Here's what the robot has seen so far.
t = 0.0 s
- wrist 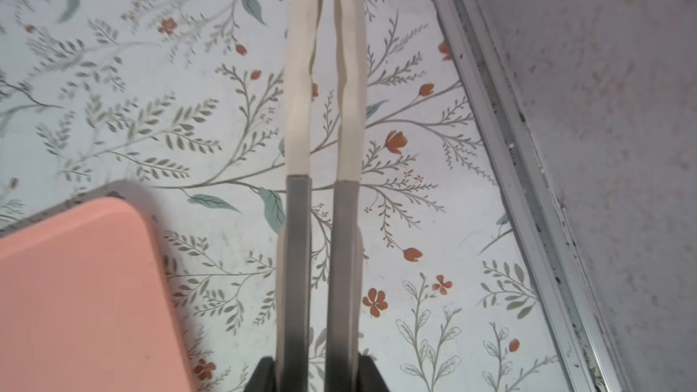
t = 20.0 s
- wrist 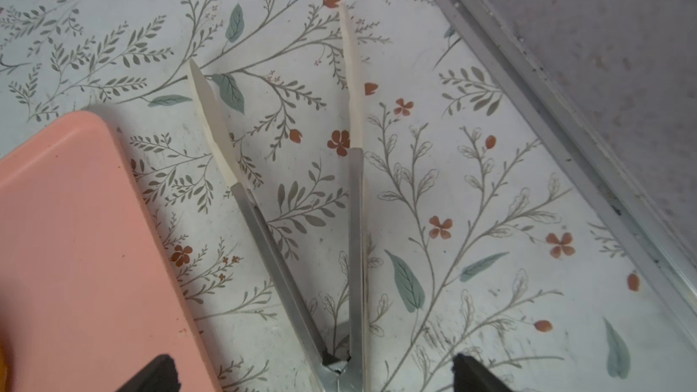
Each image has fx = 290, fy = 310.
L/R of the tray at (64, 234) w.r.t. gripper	left
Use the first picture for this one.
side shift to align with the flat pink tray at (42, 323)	left 20.2 centimetres
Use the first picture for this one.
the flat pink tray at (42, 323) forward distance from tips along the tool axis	9.4 centimetres
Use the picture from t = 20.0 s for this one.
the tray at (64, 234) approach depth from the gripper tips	11.7 centimetres
